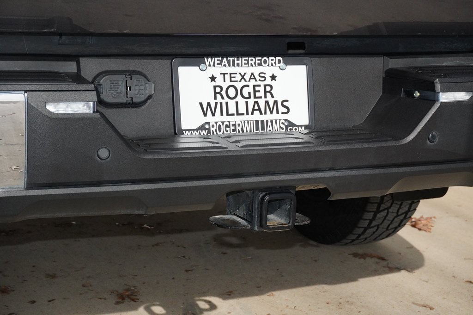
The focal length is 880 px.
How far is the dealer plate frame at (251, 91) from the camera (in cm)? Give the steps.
Opposite edges: (173, 97), (312, 91)
True size ≈ 28.7 cm
Size in pixels = sqrt((312 - 173)^2 + (97 - 91)^2) = 139 px
Depth = focal length * true size / size in pixels = 880 * 28.7 / 139 = 181.7 cm
